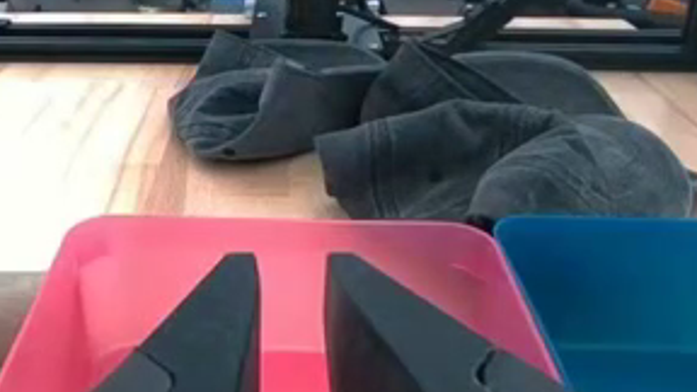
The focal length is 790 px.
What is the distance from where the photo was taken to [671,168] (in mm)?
443

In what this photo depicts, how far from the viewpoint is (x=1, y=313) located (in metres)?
0.33

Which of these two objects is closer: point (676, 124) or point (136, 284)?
point (136, 284)

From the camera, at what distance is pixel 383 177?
496mm

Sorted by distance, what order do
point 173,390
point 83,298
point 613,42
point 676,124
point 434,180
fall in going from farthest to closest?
point 613,42 → point 676,124 → point 434,180 → point 83,298 → point 173,390

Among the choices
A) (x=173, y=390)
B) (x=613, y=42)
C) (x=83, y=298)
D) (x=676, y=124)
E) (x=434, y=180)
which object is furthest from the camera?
(x=613, y=42)

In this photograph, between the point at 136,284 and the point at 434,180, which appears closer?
the point at 136,284

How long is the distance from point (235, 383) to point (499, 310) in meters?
0.27

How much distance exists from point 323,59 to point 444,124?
0.22 meters

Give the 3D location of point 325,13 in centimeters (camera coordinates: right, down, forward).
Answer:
(-2.4, -17.0, 72.9)

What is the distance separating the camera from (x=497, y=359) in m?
0.08

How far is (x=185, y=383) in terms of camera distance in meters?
0.07

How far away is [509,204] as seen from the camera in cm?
39.9

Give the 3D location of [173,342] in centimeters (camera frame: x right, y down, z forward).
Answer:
(-1.7, 1.4, 7.6)

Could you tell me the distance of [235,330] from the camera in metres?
0.08

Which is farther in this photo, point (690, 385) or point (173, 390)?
point (690, 385)

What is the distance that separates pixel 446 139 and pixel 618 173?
10.2 cm

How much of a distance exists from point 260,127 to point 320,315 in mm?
220

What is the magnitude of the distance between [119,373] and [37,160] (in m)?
0.53

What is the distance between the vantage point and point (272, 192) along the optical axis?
53.6cm

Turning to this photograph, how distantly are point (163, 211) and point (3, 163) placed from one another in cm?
14.4

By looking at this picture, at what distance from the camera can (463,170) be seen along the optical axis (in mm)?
489

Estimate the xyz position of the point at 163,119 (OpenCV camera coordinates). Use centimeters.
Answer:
(-15.4, -6.3, 63.2)
